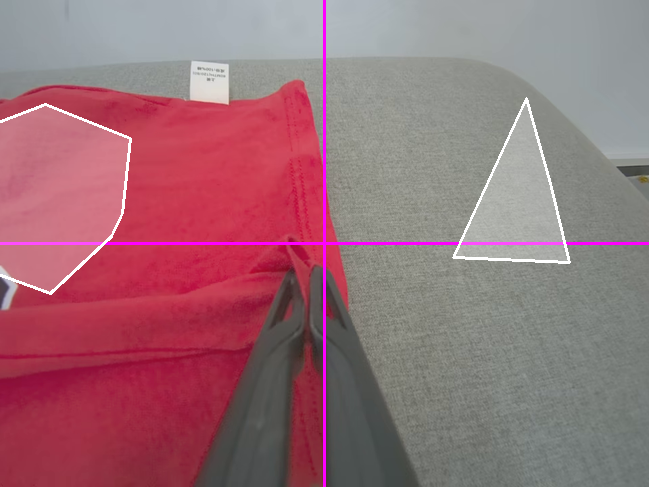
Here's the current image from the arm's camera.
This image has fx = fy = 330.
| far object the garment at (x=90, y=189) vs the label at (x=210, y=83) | label |
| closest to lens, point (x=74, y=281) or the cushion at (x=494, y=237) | point (x=74, y=281) |
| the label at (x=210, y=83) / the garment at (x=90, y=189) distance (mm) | 108 |
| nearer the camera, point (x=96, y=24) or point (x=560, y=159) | point (x=560, y=159) |
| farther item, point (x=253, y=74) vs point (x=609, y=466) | point (x=253, y=74) |
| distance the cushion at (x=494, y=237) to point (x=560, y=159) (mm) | 116 |
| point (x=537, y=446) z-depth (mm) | 124 |
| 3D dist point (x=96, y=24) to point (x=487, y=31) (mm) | 494 |
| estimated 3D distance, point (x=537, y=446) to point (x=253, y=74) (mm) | 305 |
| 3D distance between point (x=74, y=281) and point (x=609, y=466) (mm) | 238 |
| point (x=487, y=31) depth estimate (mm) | 472 |
